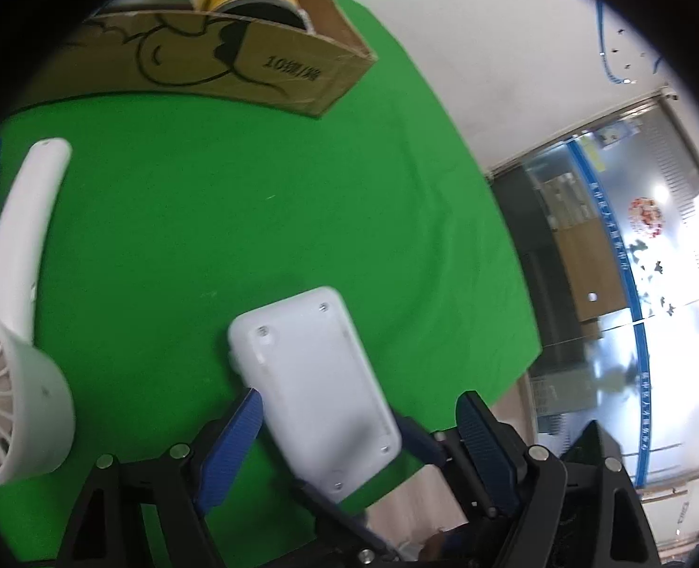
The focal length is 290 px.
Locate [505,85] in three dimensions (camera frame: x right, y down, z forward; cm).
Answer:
(83.0, -111.6, 114.1)

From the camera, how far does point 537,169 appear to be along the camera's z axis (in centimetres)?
187.1

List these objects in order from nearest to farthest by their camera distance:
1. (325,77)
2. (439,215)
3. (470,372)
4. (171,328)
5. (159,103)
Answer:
(171,328) < (159,103) < (325,77) < (470,372) < (439,215)

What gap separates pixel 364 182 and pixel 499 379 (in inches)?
10.86

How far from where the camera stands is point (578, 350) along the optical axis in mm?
1699

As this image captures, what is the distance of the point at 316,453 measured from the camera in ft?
0.42

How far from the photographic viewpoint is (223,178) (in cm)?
16.9

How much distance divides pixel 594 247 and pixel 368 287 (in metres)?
2.25

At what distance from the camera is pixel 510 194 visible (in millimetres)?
2094

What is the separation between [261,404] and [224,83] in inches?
8.88

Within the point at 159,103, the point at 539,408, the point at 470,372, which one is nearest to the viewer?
the point at 159,103

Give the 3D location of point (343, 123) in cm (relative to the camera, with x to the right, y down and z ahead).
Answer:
(-0.7, -17.1, 27.4)

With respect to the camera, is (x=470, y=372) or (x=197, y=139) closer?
(x=197, y=139)

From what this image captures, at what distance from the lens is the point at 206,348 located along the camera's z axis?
13.3cm

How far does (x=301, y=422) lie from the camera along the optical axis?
0.13 m

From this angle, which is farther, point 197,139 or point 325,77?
point 325,77

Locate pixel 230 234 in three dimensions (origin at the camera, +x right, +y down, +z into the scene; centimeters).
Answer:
(-7.1, -3.1, 16.2)

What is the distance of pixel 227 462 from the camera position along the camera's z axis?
7.5 cm

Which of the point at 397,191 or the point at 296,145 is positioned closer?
the point at 296,145

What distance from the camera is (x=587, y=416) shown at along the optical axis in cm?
159.1

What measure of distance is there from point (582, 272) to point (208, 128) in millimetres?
2367

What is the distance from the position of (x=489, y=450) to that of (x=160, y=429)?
14.0cm

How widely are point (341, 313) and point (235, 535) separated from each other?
0.468 ft
